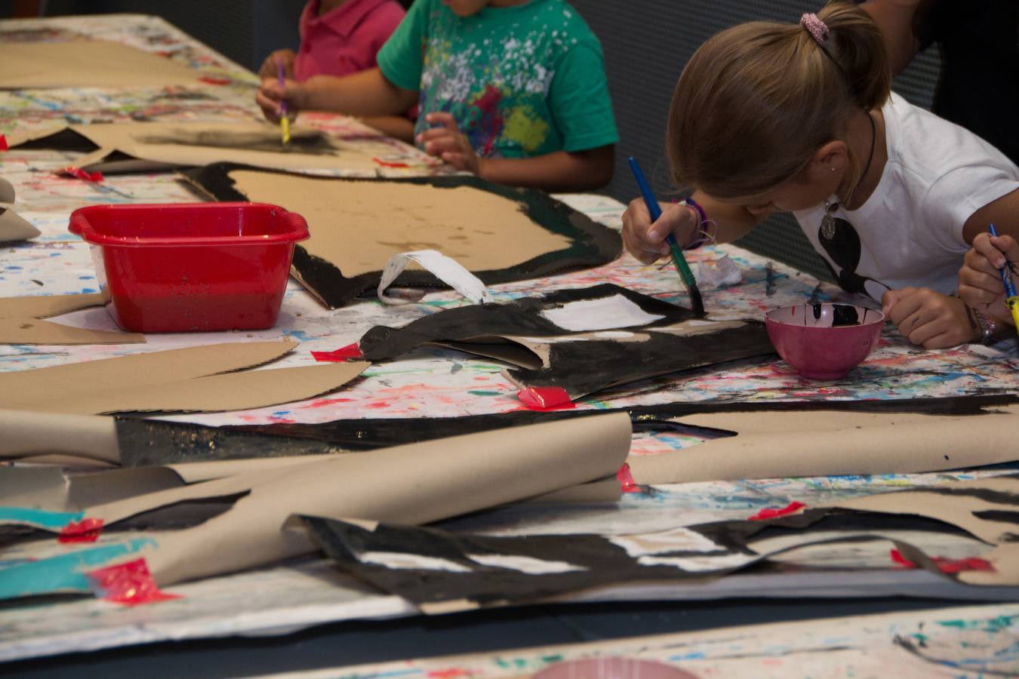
1. Based on this photo, what's the distance between the red plastic tub at <192, 262> and the cardboard piece at <564, 556>?
[A] 1.3 ft
[B] 0.7 ft
[C] 0.4 ft
[D] 2.3 ft
[D]
2. Give me the depth of the pink bowl at <823, 337>.
[A] 6.3 ft
[B] 10.5 ft
[A]
3. Say the depth of the black cord necklace.
[A] 7.8 ft
[B] 12.8 ft
[C] 4.7 ft
[D] 20.9 ft
[A]
4. Is the red tape piece at <946, 563> more remote from the camera than the red plastic tub?
[A] No
[B] Yes
[A]
5. Is it the case that the cardboard piece at <564, 556> is closer to the camera than the spot at <463, 361>?
[A] Yes
[B] No
[A]
6. If you measured straight from the pink bowl at <823, 337> to the black cord necklace at <835, 204> with a ruler, what would you get?
[A] 1.0 ft
[B] 2.7 ft
[C] 4.5 ft
[D] 1.6 ft
[D]
7. depth from camera for the blue paintbrush at <670, 241>
[A] 2.1 ft
[B] 14.6 ft
[C] 4.0 ft
[D] 7.6 ft
[D]
